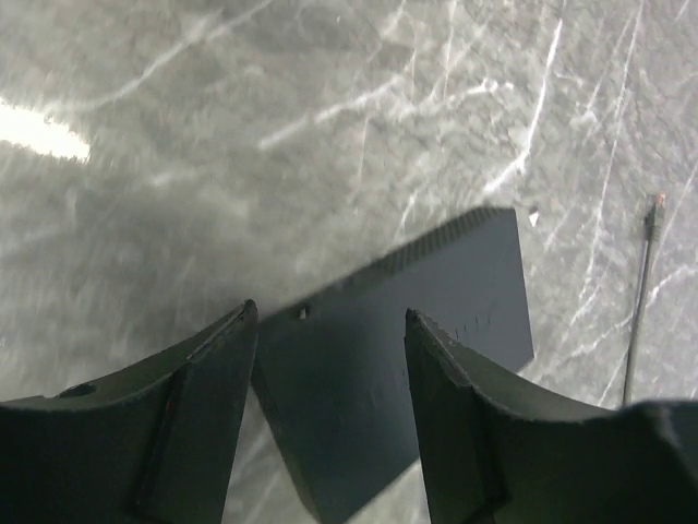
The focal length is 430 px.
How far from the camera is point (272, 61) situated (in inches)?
6.66

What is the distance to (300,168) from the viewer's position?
0.183 metres

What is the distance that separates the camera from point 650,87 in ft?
1.164

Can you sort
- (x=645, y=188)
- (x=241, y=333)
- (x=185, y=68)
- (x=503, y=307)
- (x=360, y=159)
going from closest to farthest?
(x=241, y=333) < (x=185, y=68) < (x=360, y=159) < (x=503, y=307) < (x=645, y=188)

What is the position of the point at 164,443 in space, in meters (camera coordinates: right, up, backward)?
(-0.033, -0.032, -0.076)

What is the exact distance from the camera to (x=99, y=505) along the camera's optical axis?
6.2cm

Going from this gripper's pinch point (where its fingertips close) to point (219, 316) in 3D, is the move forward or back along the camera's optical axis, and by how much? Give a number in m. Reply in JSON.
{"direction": "forward", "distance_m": 0.022}

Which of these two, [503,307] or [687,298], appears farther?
[687,298]

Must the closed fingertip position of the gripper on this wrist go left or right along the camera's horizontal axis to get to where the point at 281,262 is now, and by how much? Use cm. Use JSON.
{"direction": "left", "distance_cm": 2.2}

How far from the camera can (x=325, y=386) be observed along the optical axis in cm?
17.5

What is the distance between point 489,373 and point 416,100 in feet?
0.538

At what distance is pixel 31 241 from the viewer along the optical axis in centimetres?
13.3

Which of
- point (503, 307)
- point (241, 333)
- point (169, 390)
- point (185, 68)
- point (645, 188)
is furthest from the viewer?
point (645, 188)

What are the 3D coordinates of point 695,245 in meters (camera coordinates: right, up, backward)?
(0.385, 0.022, -0.467)

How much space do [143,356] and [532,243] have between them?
0.244 metres

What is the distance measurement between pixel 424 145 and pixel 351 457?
155 mm

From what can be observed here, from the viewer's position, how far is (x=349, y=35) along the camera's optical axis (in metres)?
0.187

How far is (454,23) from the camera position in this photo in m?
0.221

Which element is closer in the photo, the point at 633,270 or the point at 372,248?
the point at 372,248

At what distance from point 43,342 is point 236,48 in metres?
0.124

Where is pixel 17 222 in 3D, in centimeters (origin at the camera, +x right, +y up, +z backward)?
(-10.2, 1.3, -13.1)

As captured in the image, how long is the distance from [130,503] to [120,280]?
9.8cm

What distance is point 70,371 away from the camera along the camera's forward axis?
5.68 inches

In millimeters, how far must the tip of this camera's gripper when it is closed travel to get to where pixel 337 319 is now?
25

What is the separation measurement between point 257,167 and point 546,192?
20.8 cm

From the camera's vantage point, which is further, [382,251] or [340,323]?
[382,251]

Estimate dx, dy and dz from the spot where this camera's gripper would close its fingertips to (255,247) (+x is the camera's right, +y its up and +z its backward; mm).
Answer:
(-32, 25, -27)
